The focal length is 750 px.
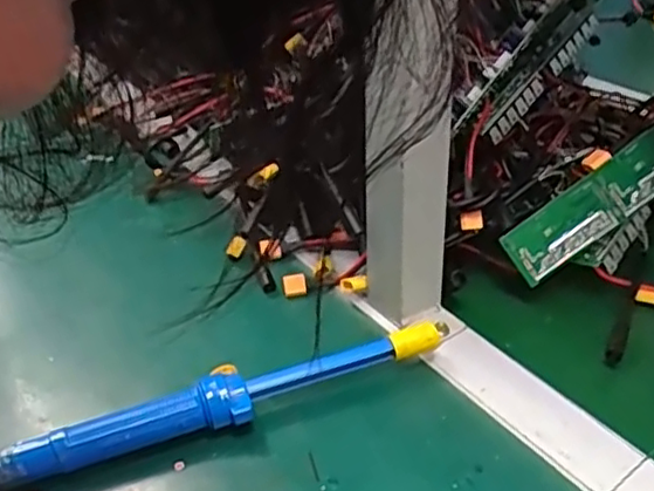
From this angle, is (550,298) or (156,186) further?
(156,186)

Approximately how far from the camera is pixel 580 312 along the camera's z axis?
0.57 meters

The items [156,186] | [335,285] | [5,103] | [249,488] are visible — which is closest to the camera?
[5,103]

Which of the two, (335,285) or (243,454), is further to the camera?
(335,285)

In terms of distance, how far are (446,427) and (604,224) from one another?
21.4 cm

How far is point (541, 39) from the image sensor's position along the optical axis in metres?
0.65

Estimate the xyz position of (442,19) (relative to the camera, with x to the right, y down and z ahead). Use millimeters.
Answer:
(68, -133, 440)

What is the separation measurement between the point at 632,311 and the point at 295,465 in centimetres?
28.9

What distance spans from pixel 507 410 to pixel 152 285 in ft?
0.96

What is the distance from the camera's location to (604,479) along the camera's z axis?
1.449ft

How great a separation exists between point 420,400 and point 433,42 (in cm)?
23.0

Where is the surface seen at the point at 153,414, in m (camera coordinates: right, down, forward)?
(-0.108, 0.105, 0.462)

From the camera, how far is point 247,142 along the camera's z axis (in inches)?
26.04

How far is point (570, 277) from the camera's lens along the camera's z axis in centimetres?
59.0

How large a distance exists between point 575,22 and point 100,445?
19.88 inches

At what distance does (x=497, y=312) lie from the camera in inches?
23.26

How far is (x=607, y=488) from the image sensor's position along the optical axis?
0.44m

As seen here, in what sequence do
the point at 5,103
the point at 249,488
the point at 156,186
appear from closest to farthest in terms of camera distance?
the point at 5,103, the point at 249,488, the point at 156,186

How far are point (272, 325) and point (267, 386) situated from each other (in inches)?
4.56

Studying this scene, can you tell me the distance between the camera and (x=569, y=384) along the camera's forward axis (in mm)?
538

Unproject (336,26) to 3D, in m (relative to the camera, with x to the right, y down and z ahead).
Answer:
(0.008, -0.185, 0.631)

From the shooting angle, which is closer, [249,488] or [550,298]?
[249,488]

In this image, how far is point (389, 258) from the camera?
1.792 ft
